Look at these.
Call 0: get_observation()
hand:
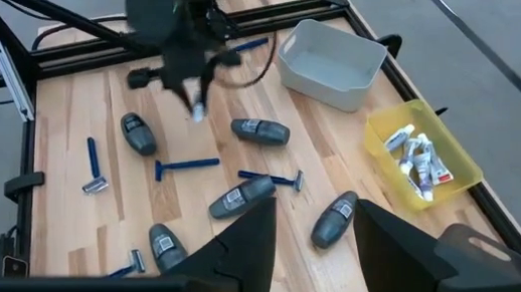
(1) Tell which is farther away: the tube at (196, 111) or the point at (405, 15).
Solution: Probably the point at (405, 15).
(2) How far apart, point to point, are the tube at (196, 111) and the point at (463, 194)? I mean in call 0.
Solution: I'd say 49.5 centimetres.
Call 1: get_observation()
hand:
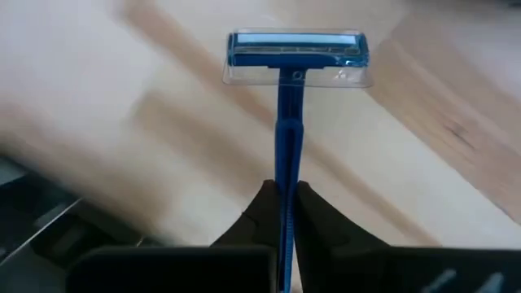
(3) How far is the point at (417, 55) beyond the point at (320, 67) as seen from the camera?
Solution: Depth difference is 3.4 centimetres.
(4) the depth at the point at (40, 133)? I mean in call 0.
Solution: Around 65.9 centimetres.
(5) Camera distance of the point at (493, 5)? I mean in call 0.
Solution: I'd say 233.0 centimetres.
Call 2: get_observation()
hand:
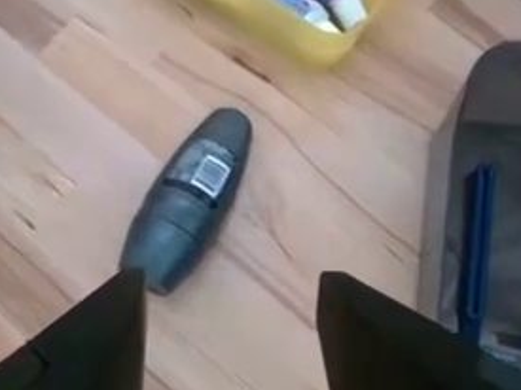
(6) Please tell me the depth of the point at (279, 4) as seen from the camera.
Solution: Roughly 32.8 centimetres from the viewpoint.
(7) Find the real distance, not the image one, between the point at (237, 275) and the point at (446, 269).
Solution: I get 11.6 centimetres.
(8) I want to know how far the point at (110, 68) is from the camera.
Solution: 38.6 centimetres or so.
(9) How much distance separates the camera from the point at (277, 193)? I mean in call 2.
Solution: I'd say 37.3 centimetres.
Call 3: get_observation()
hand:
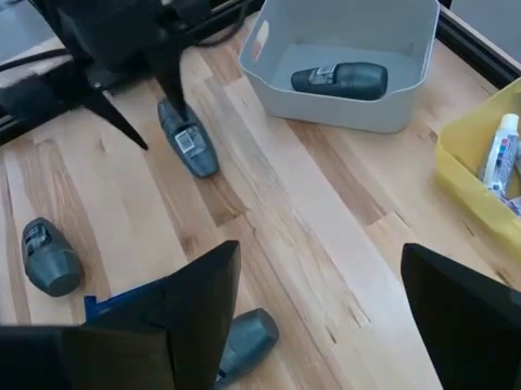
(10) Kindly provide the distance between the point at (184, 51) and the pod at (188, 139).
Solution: About 19.8 centimetres apart.
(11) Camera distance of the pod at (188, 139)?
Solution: Close to 41.4 centimetres.
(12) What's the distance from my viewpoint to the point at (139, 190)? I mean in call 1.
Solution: Its depth is about 15.4 centimetres.
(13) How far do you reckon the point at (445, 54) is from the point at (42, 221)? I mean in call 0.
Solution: About 226.3 centimetres apart.
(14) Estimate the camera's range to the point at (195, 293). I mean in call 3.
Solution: 7.2 centimetres from the camera.
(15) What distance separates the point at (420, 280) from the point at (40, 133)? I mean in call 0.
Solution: Somewhere around 75.2 centimetres.
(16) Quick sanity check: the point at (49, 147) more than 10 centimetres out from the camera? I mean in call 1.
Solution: yes
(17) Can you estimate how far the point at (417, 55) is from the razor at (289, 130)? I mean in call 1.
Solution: They're about 7.3 centimetres apart.
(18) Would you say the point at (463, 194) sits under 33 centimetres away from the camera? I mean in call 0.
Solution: no
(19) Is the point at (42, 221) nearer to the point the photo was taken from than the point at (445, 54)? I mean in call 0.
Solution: yes
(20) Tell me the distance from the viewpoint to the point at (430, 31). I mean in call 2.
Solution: Depth: 39.8 centimetres.
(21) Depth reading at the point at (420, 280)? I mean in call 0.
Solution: Roughly 6.1 centimetres from the viewpoint.
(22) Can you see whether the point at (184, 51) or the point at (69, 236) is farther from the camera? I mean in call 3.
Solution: the point at (184, 51)
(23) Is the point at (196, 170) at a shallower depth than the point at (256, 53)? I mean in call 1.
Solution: no
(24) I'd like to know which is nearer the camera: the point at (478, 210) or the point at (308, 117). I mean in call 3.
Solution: It's the point at (478, 210).
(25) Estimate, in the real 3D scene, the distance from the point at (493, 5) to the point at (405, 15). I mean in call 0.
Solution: 72.2 centimetres
